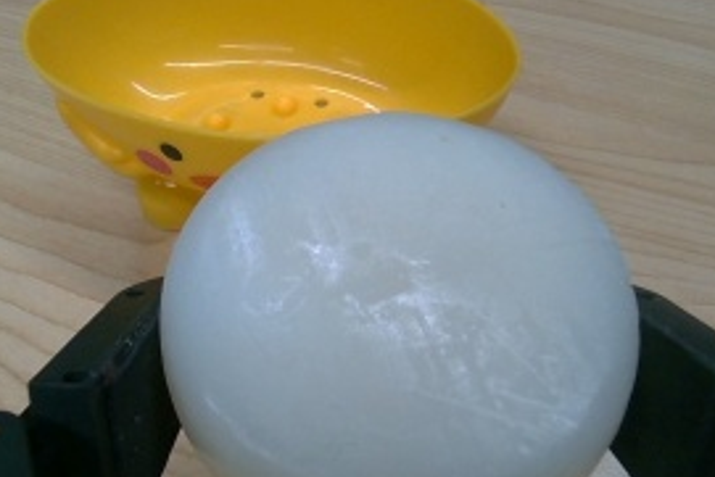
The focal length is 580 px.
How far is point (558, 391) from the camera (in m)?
0.07
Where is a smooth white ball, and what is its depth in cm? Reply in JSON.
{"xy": [399, 312], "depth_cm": 6.6}
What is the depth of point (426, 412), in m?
0.06
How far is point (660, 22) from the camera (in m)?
0.23
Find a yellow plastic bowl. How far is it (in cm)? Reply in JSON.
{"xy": [193, 64], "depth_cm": 18.4}
